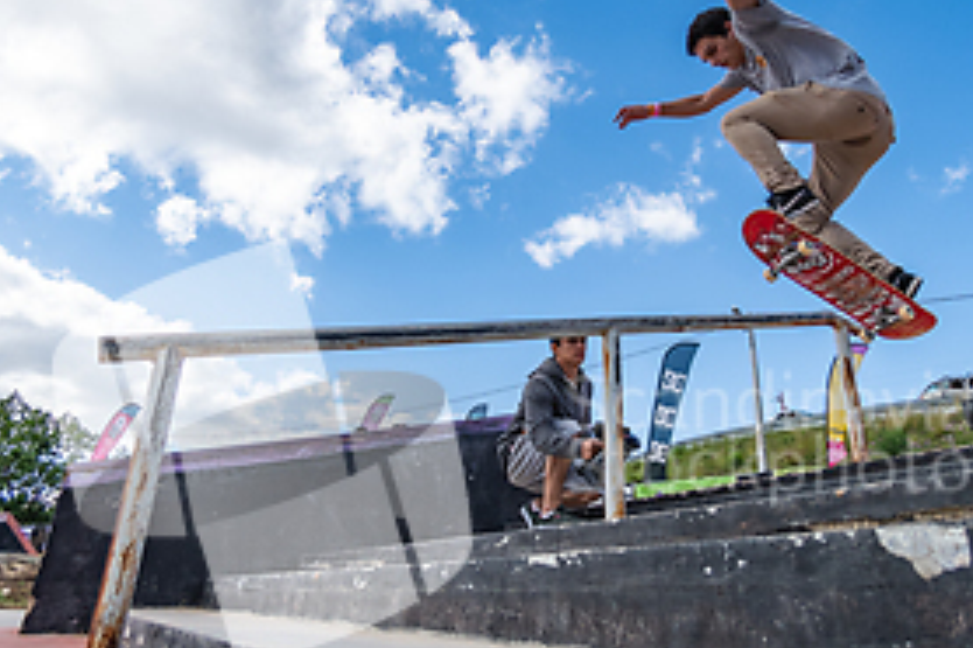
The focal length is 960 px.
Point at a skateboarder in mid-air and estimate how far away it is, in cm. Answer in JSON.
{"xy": [785, 99], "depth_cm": 327.4}
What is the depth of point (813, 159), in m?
3.517
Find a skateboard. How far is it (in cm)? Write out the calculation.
Position in the image: (834, 278)
Opposite edges: (743, 225), (929, 331)
Apparent size = √((929 − 743)² + (331 − 225)²) = 214 px
Physical size ≈ 83.7 cm
Depth = focal length × physical size ÷ apparent size = 960 × 83.7 ÷ 214 = 375.5 cm
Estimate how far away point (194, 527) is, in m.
5.218
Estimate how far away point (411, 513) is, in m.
5.669
